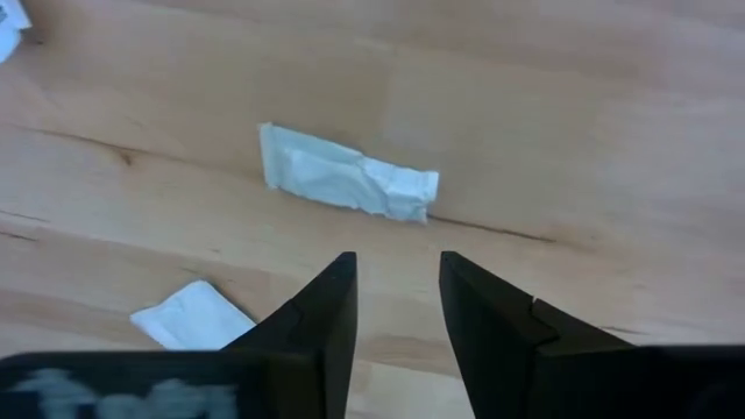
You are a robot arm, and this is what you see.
Sliding the white packet at 191,314 straight sideways in the image until it meets the long pale crumpled packet at 348,180, which direction would it travel: left or right? right
The white packet at 191,314 would end up on which side, left or right, if the picture were turned through 180°? right
